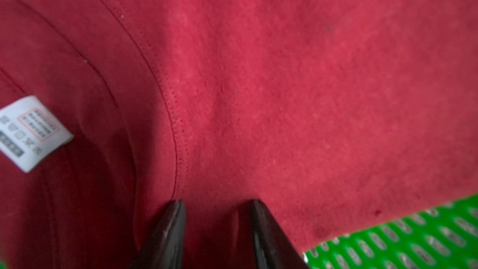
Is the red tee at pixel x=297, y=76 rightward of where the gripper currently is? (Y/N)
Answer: Y
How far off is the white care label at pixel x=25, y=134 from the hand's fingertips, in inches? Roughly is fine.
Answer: 4
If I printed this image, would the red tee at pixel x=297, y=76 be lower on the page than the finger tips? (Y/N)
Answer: N
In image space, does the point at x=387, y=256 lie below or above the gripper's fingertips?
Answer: below
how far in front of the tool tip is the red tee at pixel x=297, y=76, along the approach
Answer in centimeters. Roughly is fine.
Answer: 2
